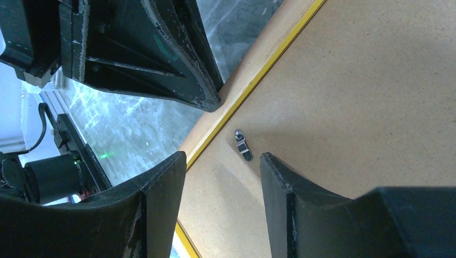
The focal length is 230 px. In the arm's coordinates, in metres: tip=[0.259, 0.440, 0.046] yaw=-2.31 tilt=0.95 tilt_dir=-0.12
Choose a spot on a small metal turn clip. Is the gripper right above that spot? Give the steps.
Small metal turn clip: pixel (243, 145)
Going straight down, the gripper lands at: (240, 151)
Offset right in the image: about 0.002 m
Offset up in the image: about 0.005 m
Image right, in the arm's axes = (cos(yaw), sin(yaw)) = (cos(-2.31), sin(-2.31)) = (-0.674, -0.739)
Image up, in the arm's axes = (-sin(yaw), cos(yaw)) = (0.739, -0.674)
Move = offset right * image right + offset up * image up = 0.002 * (-0.674, -0.739) + 0.005 * (0.739, -0.674) = (0.002, -0.005) m
Target = tip + move = (0.259, 0.440) + (0.002, -0.005) = (0.261, 0.435) m
Distance to move = sqrt(0.002^2 + (-0.005)^2) = 0.005 m
Lined up (within 0.02 m)? 0.005 < 0.02, so yes
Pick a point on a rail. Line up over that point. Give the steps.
Rail: pixel (253, 70)
Going straight down, the gripper lands at: (240, 151)
Offset right in the image: about 0.014 m
Offset up in the image: about 0.055 m
Image right, in the arm's axes = (cos(yaw), sin(yaw)) = (cos(-2.31), sin(-2.31)) = (-0.674, -0.739)
Image up, in the arm's axes = (-sin(yaw), cos(yaw)) = (0.739, -0.674)
Move = offset right * image right + offset up * image up = 0.014 * (-0.674, -0.739) + 0.055 * (0.739, -0.674) = (0.031, -0.047) m
Target = tip + move = (0.259, 0.440) + (0.031, -0.047) = (0.290, 0.393) m
Distance to move = sqrt(0.031^2 + (-0.047)^2) = 0.056 m
Lined up already (within 0.02 m)? 0.056 >= 0.02, so no
